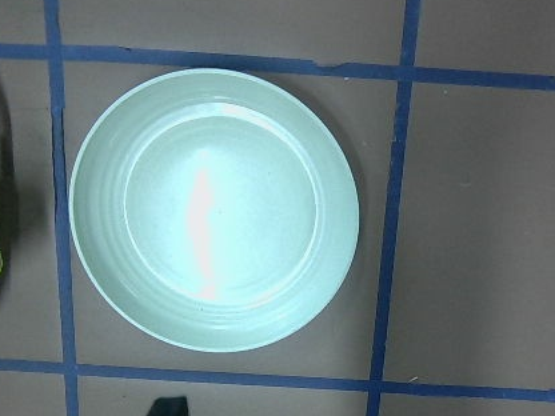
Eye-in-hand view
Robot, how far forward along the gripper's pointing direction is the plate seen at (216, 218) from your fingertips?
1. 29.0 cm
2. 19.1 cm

1.

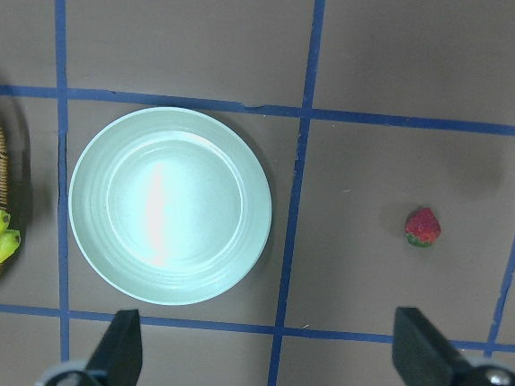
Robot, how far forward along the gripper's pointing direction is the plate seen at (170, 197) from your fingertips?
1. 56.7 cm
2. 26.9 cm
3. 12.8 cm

2.

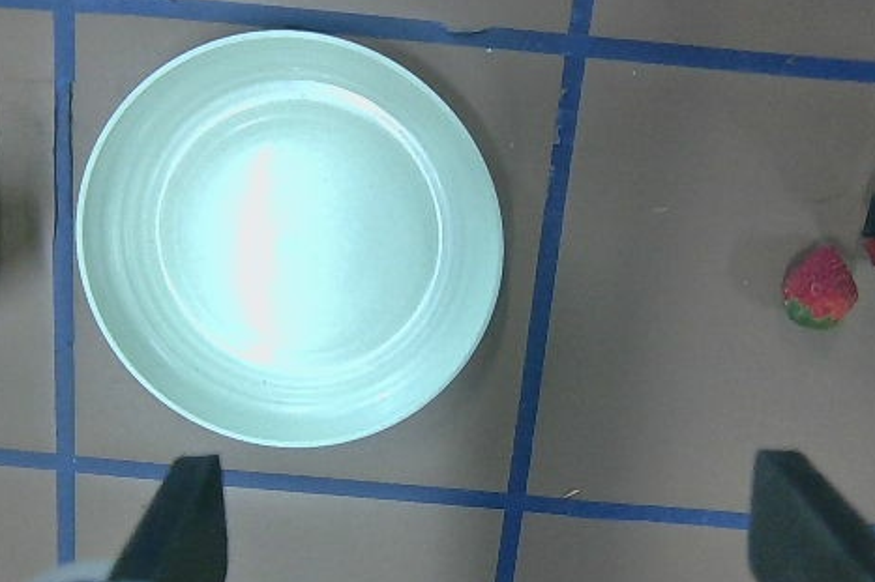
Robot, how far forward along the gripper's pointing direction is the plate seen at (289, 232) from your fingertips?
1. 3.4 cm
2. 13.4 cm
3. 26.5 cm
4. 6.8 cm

3.

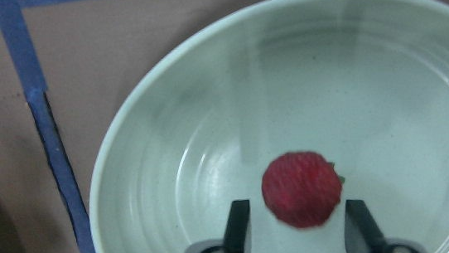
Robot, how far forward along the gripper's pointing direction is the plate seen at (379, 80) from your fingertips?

1.1 cm

